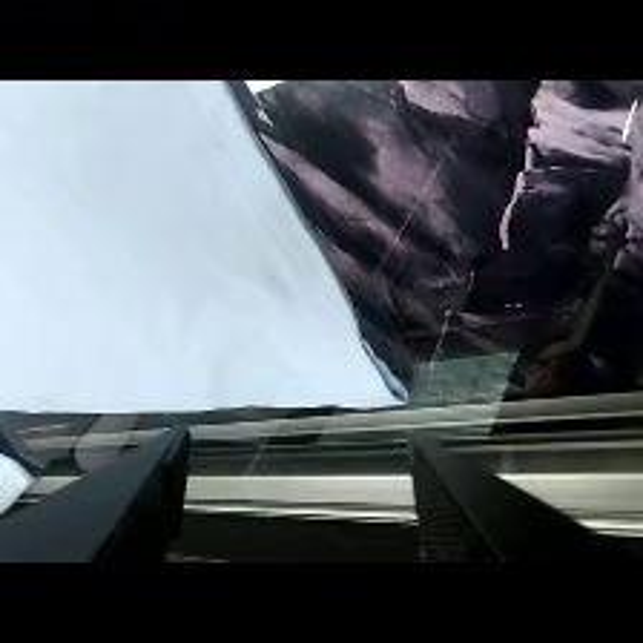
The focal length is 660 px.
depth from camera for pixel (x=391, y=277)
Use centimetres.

27.2 cm

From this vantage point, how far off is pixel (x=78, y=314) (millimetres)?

382 mm

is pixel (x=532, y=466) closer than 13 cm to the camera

no

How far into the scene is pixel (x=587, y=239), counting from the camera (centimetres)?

22.7 cm

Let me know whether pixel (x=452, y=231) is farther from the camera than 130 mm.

yes

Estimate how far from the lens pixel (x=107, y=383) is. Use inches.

16.6 in

